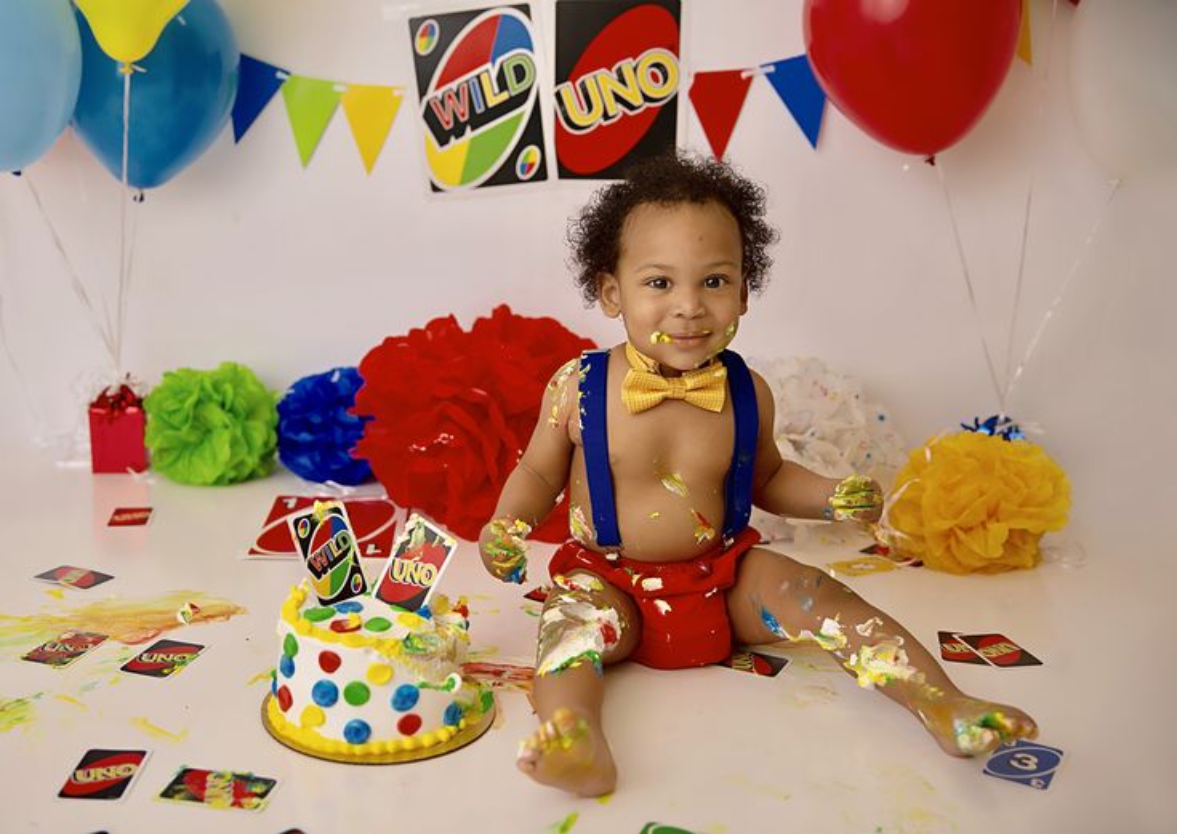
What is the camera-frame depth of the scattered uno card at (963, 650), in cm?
160.3
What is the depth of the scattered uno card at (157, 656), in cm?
151.5
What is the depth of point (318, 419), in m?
2.279
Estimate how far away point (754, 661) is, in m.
1.547
